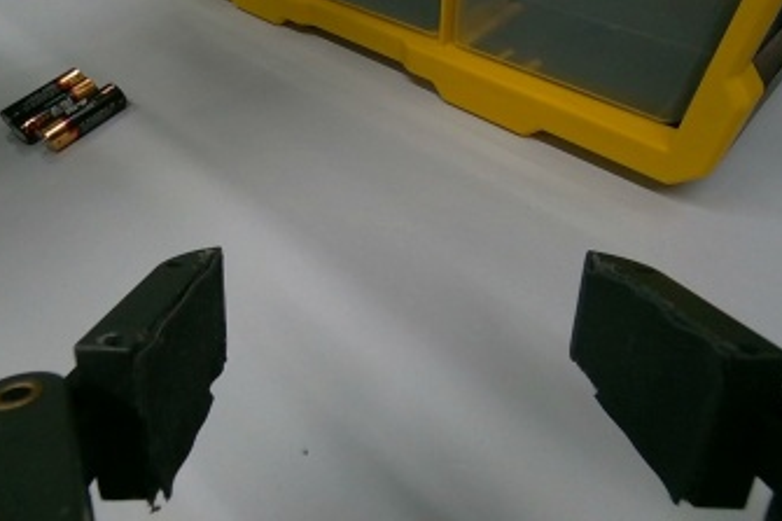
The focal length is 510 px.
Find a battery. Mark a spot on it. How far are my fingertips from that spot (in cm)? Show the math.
Where the fingertips would meet: at (389, 270), depth ≈ 11.2 cm
Battery: at (108, 103), depth ≈ 28.2 cm
Forward = object depth - fingertip depth = 28.2 - 11.2 = 17.0 cm
Right of the fingertips ≈ -14.3 cm
Down from the fingertips ≈ -8.3 cm
Distance = √(forward² + right² + down²) = √(17.0² + (-14.3)² + (-8.3)²) = 23.7 cm
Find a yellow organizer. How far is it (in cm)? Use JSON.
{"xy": [619, 54], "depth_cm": 20.8}
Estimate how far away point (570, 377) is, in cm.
16.3
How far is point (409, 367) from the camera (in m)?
0.171
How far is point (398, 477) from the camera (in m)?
0.148
